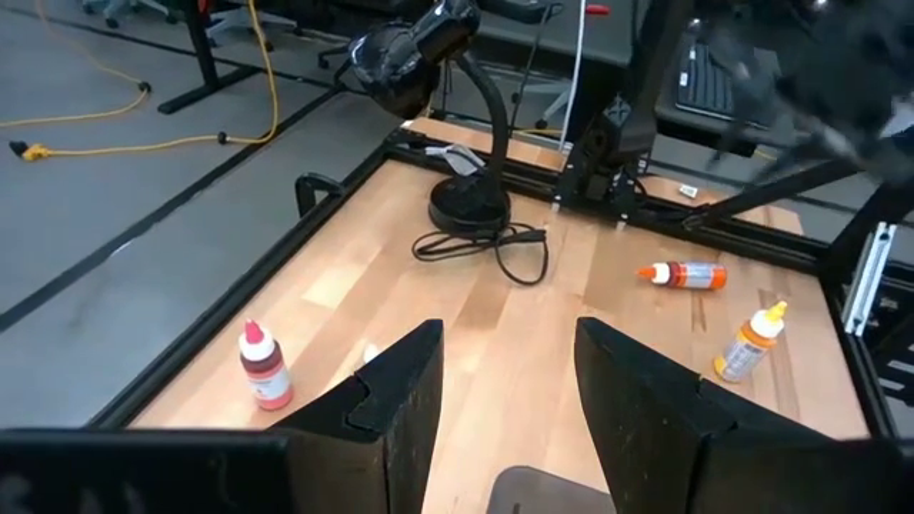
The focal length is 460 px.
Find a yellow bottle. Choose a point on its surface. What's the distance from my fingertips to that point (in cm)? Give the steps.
Where the fingertips would meet: pixel (504, 342), depth ≈ 11.0 cm
Yellow bottle: pixel (760, 330), depth ≈ 48.6 cm
Ahead = object depth − fingertip depth = 48.6 − 11.0 = 37.6 cm
Right of the fingertips ≈ 30.7 cm
Down from the fingertips ≈ 5.4 cm
Total distance = √(ahead² + right² + down²) = √(37.6² + 30.7² + 5.4²) = 48.8 cm
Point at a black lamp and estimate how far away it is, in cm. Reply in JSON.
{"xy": [397, 54], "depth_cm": 57.2}
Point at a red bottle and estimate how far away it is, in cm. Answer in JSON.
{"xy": [262, 354], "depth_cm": 40.9}
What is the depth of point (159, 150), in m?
2.268
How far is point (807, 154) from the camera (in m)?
0.397
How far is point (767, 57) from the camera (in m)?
0.375
